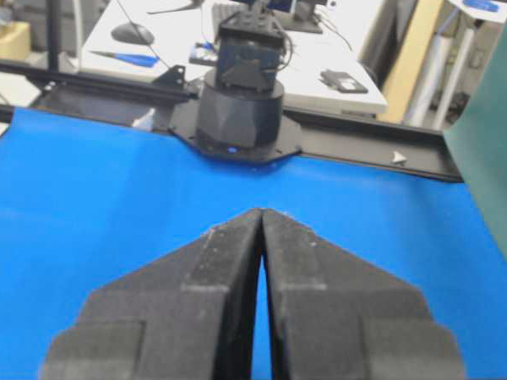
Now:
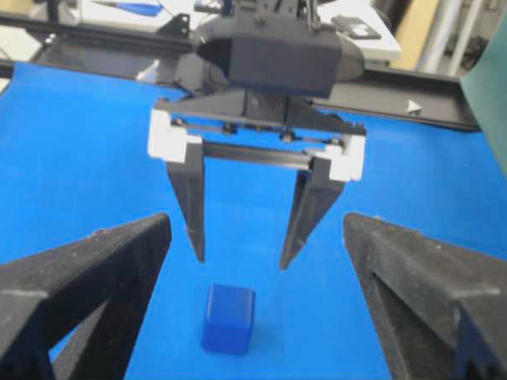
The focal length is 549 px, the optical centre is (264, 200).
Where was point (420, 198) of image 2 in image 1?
[405, 245]
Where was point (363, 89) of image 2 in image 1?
[350, 140]
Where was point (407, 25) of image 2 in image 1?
[394, 79]
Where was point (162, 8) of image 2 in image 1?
[159, 59]
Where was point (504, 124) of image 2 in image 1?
[484, 176]
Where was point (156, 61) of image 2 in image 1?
[152, 109]
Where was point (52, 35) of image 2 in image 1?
[52, 83]
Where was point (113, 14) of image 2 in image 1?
[111, 64]
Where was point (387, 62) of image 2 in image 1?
[374, 115]
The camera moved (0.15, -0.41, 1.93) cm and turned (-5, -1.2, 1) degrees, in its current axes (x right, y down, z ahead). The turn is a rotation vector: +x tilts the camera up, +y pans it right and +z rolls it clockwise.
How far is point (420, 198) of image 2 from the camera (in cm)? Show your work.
Match in image 1: (405, 245)
Lens distortion: small
With the camera's turn undone = (405, 245) rotated by (5, 1.2, -1) degrees = (417, 195)
Parallax in x = 417 - 420 = -3 px, too small to triangulate
Estimated depth ≈ 67.5 cm
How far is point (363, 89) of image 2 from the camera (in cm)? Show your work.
Match in image 1: (350, 140)
Lens distortion: small
With the camera's turn undone = (350, 140) rotated by (5, 1.2, -1) degrees = (362, 89)
Parallax in x = 362 - 363 = -1 px, too small to triangulate
Estimated depth ≈ 89.3 cm
